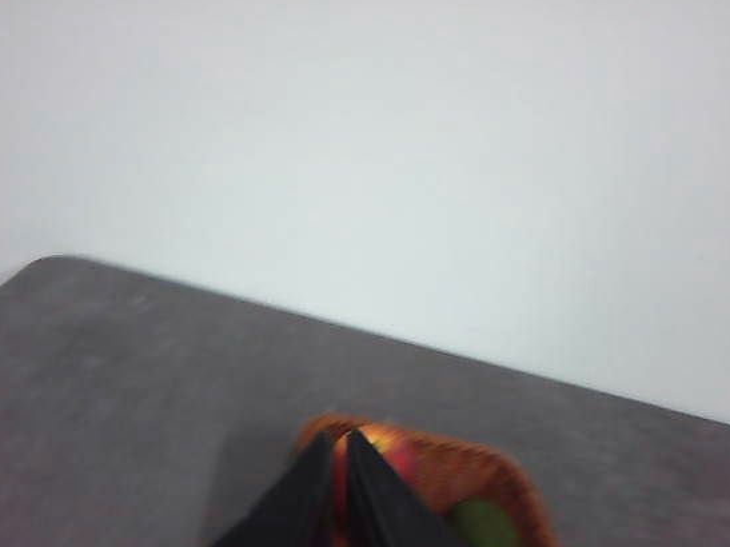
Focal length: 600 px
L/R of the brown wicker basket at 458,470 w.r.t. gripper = right
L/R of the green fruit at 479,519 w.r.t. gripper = right
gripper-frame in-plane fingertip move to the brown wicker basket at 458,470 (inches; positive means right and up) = [4.0, -9.7]
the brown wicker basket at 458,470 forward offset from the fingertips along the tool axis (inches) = 13.1
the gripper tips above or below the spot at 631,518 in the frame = above
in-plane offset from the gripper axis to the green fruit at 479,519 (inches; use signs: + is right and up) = [4.0, -9.1]
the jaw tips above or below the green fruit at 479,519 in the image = above
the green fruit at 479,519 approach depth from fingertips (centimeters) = 25.5
